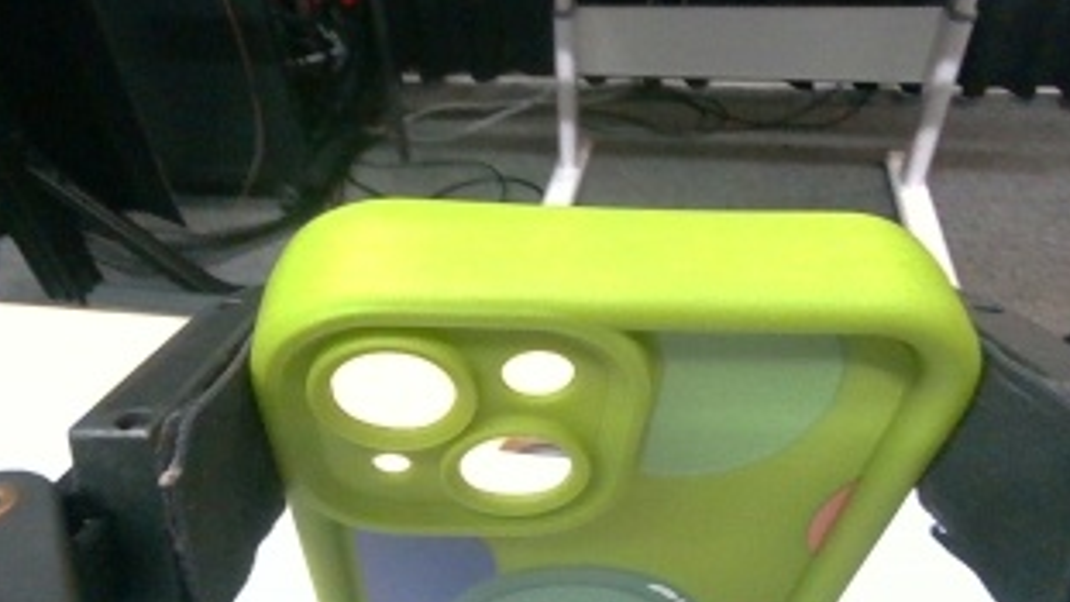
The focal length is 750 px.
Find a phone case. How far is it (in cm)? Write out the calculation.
Location: (614, 407)
Edge pixels: (276, 448), (934, 448)
Size in the image = 934 - 276 = 658 px
Real size ≈ 7.1 cm
Distance = focal length * real size / size in the image = 750 * 7.1 / 658 = 8.1 cm
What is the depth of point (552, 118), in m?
2.03
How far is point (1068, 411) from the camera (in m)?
0.07
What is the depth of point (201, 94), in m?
1.44
